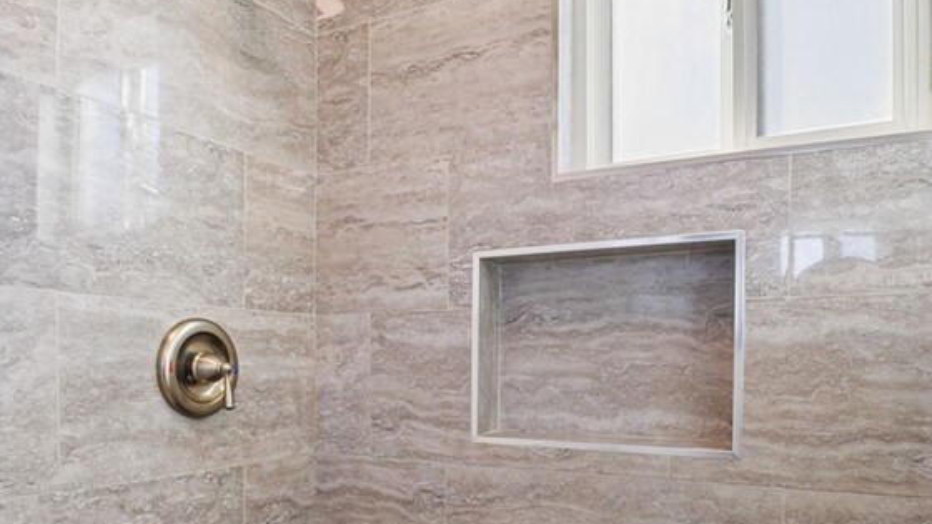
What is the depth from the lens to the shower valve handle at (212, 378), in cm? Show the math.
Edges: (189, 366), (234, 401)
Real size across the view ≈ 11.2 cm
Size in pixels = sqrt((234 - 189)^2 + (401 - 366)^2) = 57 px
Focal length ≈ 780 px
Depth = focal length * real size / size in pixels = 780 * 11.2 / 57 = 153.3 cm
